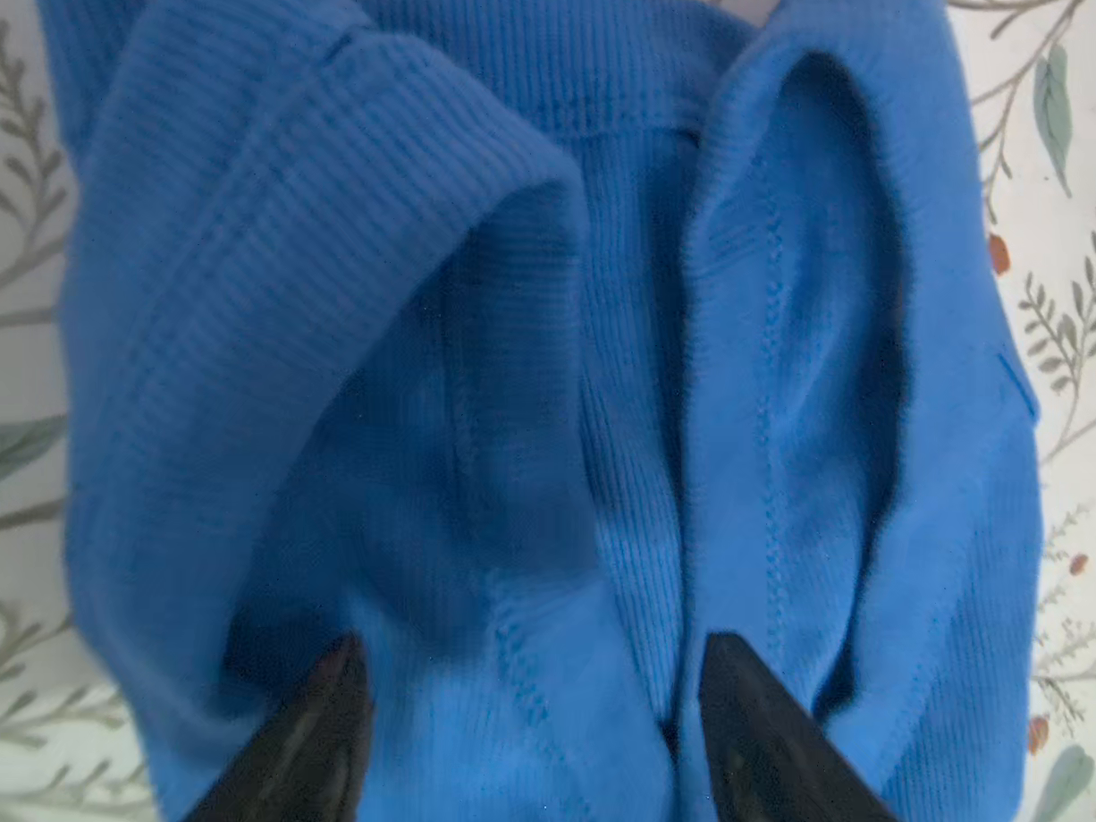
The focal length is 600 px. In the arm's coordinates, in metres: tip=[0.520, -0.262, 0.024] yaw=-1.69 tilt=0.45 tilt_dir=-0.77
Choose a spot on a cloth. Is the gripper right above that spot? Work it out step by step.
Cloth: at (603, 478)
Spot straight below the gripper: (511, 603)
Offset right in the image ≈ 0.013 m
Offset up in the image ≈ 0.026 m
Image right, in the arm's axes = (cos(yaw), sin(yaw)) = (cos(-1.69), sin(-1.69)) = (-0.119, -0.993)
Image up, in the arm's axes = (-sin(yaw), cos(yaw)) = (0.993, -0.119)
Move = offset right × image right + offset up × image up = 0.013 × (-0.119, -0.993) + 0.026 × (0.993, -0.119) = (0.024, -0.016) m
New position = tip + move = (0.520, -0.262) + (0.024, -0.016) = (0.544, -0.278) m
Length of the move = √(0.024² + (-0.016)²) = 0.029 m
Lined up (within 0.02 m)? 0.029 ≥ 0.02, so no
